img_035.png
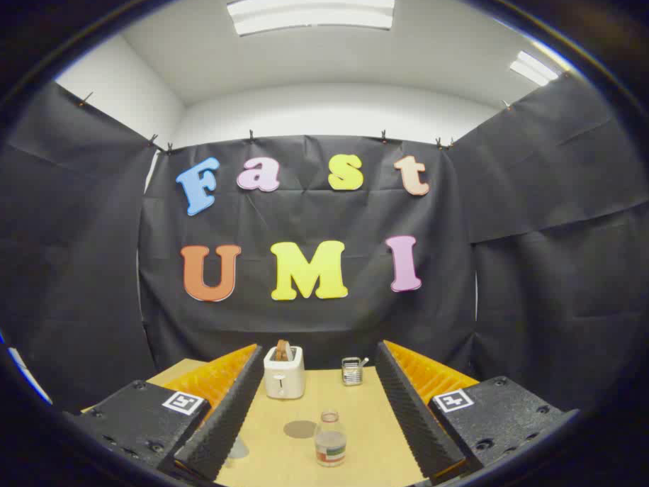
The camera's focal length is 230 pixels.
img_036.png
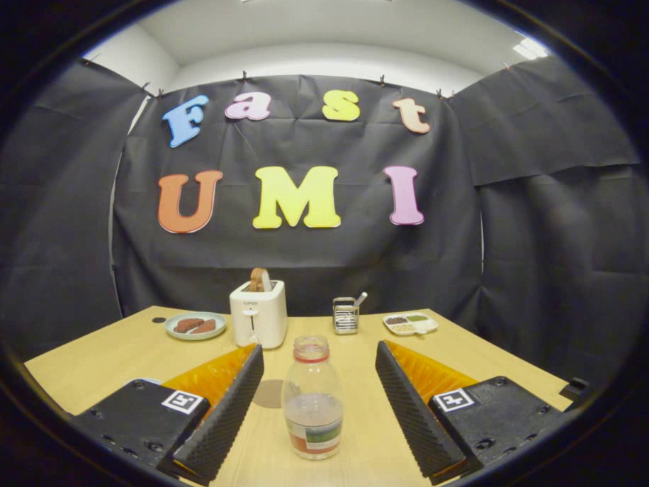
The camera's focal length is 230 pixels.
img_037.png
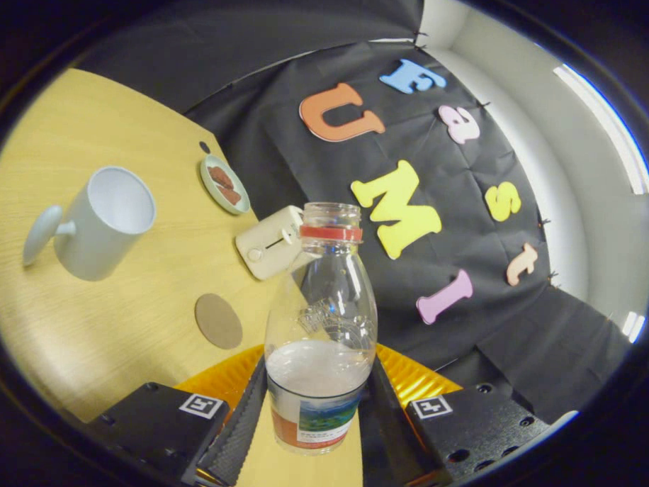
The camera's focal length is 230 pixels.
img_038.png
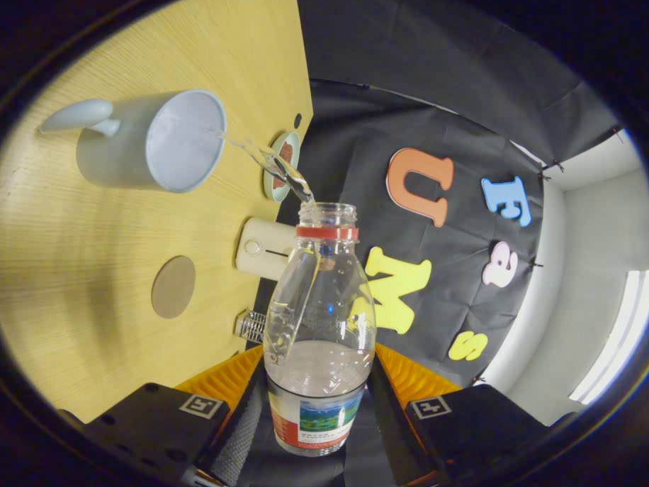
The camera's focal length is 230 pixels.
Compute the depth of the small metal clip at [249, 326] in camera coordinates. Around 21.3 inches.
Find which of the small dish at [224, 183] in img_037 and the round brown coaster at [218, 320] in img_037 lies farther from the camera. The small dish.
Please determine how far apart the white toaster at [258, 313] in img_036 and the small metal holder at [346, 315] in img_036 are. Around 10.0 inches.
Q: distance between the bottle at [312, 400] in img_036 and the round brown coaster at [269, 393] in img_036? Around 10.0 inches.
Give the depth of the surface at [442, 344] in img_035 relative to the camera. Around 38.8 inches.
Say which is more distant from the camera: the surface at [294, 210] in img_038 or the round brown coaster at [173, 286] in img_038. The surface at [294, 210] in img_038.
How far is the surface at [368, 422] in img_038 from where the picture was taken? Around 34.2 inches.
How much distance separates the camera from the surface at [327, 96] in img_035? Around 57.8 inches.
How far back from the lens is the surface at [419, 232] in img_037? Around 34.5 inches.
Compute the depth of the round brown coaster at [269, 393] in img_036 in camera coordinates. Around 12.9 inches.
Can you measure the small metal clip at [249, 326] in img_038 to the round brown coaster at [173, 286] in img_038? Around 13.1 inches.
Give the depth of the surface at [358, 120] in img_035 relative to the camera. Around 54.6 inches.
